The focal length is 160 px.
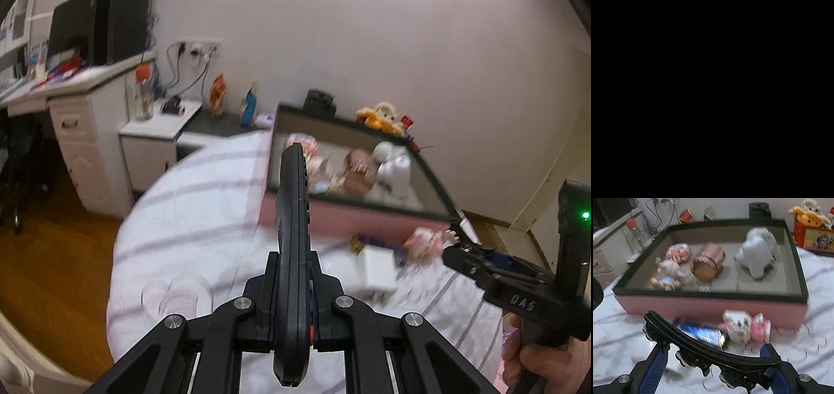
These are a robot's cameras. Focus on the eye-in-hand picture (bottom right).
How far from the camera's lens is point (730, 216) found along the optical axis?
1.044m

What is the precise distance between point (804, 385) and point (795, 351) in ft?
0.390

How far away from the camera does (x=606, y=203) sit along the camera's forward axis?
81.2 cm

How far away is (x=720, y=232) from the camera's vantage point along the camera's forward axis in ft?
1.175

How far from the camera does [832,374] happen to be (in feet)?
0.438

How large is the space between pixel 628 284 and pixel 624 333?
0.289ft

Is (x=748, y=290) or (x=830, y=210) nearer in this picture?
(x=748, y=290)

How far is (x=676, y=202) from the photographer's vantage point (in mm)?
1041

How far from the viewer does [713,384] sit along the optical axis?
0.160m

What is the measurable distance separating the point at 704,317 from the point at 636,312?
12.5 cm

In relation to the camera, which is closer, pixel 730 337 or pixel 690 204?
pixel 730 337

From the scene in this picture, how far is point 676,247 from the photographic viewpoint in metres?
0.339

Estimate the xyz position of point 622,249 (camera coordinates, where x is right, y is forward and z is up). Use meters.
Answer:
(-0.633, 0.987, 0.330)

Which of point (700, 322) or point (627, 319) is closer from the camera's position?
point (700, 322)

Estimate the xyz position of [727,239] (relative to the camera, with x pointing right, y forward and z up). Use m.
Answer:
(0.032, 0.363, 0.130)

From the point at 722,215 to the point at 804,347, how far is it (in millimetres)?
1081

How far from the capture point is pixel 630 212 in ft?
3.331

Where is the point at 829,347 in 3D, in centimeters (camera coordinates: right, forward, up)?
(14.3, 15.7, -6.1)

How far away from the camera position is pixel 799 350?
0.546ft

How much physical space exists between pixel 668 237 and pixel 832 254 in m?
0.911

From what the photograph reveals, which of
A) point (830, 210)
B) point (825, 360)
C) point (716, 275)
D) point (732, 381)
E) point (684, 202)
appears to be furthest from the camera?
point (684, 202)

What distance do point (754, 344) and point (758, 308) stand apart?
45mm

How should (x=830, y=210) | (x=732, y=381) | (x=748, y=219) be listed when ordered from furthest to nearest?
(x=830, y=210)
(x=748, y=219)
(x=732, y=381)
